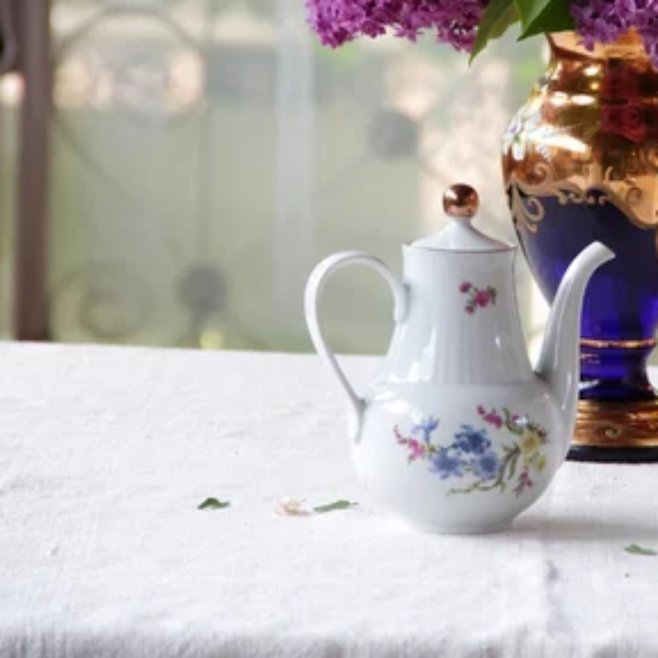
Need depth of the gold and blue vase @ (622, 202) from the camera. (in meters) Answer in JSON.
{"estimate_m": 1.422}
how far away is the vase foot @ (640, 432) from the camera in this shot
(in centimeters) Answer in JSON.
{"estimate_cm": 144.6}
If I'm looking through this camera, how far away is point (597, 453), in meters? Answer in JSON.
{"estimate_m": 1.432}
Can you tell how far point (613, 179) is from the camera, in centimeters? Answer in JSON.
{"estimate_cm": 141.8}
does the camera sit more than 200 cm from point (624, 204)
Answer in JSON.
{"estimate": false}
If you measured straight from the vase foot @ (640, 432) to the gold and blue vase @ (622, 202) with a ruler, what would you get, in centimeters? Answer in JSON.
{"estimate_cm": 12.1}
